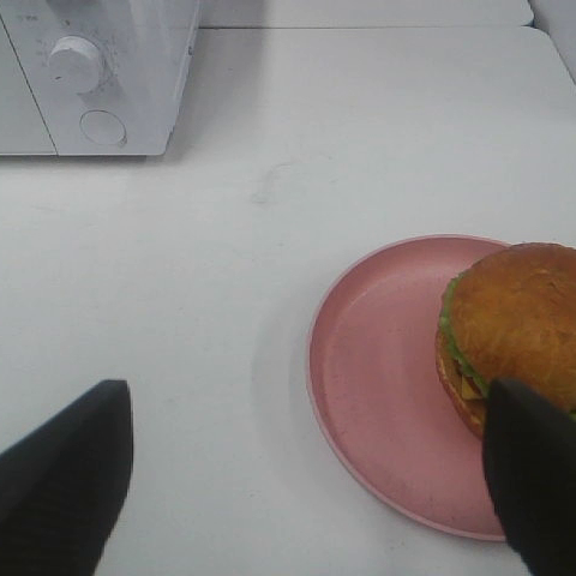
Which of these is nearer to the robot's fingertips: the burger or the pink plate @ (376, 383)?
burger
